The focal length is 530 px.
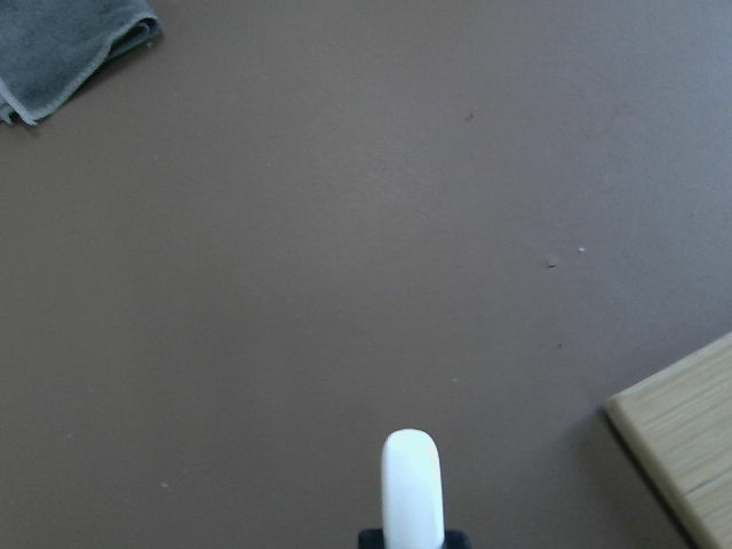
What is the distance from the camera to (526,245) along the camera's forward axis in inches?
10.15

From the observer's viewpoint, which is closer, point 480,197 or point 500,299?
point 500,299

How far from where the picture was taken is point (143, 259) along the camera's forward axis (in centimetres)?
28.8

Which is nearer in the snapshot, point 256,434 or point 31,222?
point 256,434

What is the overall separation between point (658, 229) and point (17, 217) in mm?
351

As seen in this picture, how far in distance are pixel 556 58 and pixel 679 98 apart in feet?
0.221

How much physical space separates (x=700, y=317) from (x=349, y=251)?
0.164m

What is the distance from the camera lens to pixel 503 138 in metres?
0.282

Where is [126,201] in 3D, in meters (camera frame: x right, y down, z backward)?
(-0.139, -0.041, -0.304)

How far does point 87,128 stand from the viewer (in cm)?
33.0

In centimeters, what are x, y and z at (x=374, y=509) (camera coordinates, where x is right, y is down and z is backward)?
(0.3, 10.0, -22.4)

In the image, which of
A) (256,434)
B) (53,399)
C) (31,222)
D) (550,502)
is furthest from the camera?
(31,222)

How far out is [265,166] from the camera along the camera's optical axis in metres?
0.299

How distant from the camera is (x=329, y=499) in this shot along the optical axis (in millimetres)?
228

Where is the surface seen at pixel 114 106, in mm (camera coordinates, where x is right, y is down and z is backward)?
(-160, -105, -334)

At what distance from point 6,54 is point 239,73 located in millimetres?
167

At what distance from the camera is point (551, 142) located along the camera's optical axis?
277 millimetres

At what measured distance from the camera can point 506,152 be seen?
0.279 metres

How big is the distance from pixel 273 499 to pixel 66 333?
5.63 inches

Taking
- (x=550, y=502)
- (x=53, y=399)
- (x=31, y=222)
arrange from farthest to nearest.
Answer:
(x=31, y=222) → (x=53, y=399) → (x=550, y=502)

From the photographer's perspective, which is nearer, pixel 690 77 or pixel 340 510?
pixel 340 510

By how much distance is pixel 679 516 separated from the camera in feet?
0.646

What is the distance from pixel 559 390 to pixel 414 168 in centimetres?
13.3
